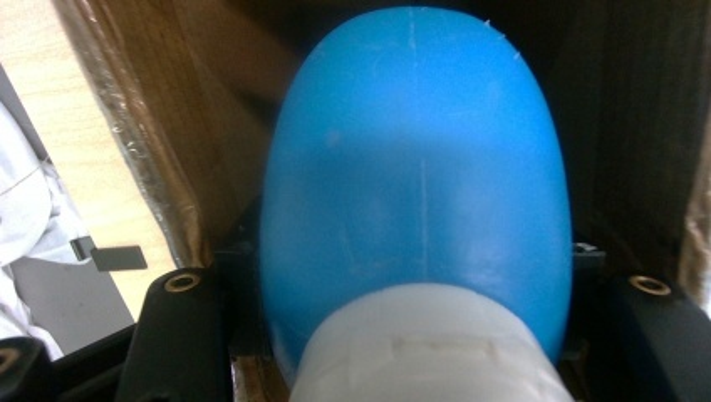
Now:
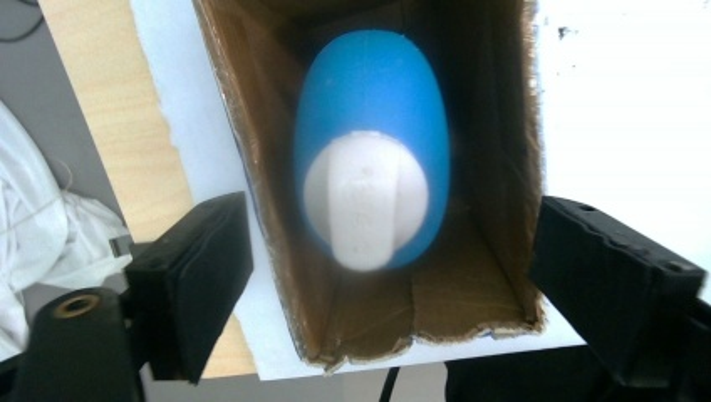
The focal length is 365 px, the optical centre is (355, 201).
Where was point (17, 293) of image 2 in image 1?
[5, 267]
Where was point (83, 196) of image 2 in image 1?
hidden
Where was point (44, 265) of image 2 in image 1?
[29, 239]
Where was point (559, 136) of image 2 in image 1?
hidden
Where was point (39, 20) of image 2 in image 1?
out of view
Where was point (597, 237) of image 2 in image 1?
on the gripper
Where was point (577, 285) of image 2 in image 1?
on the gripper
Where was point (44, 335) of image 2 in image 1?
on the gripper
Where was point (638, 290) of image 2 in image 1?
on the gripper
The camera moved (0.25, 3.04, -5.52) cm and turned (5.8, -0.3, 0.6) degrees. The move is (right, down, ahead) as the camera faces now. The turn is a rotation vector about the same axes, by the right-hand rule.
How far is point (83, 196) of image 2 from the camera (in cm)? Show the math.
In image 1: hidden, so can't triangulate
Estimated depth ~ 101.5 cm
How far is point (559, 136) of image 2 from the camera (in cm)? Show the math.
In image 1: hidden, so can't triangulate
Estimated depth ~ 26.8 cm
